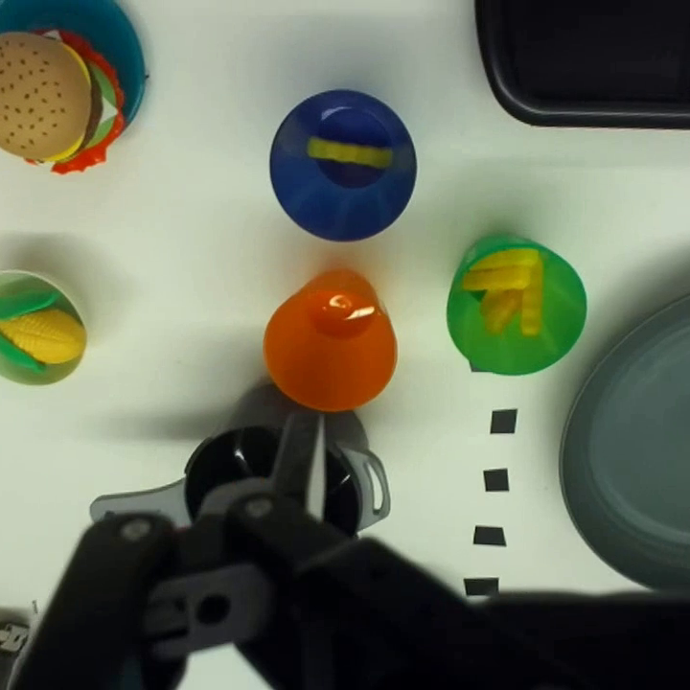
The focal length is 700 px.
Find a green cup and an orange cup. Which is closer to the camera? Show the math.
Green cup: pixel (514, 351), depth: about 41.1 cm
Orange cup: pixel (331, 358), depth: about 45.8 cm
Depths: 41.1 < 45.8
Answer: green cup
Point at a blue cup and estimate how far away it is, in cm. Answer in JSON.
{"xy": [343, 210], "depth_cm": 42.4}
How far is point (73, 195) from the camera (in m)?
0.459
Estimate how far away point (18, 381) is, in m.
0.472
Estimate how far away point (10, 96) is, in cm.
37.2
